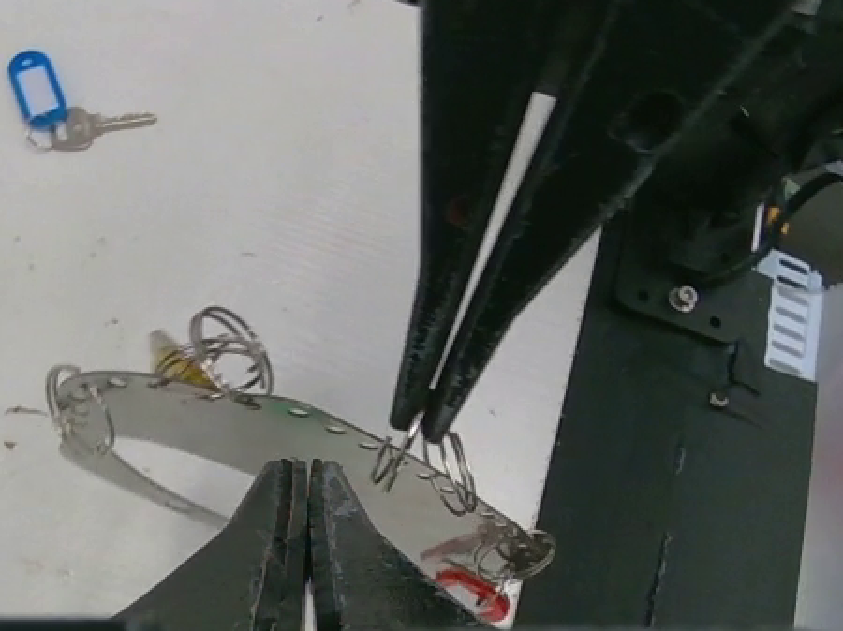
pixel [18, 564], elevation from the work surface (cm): 0.0
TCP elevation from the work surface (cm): 21.0
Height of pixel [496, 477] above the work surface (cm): 0.0
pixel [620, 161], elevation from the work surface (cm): 26.1
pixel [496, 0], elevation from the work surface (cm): 27.2
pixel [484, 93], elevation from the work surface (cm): 26.0
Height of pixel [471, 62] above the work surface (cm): 26.3
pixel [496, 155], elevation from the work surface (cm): 25.2
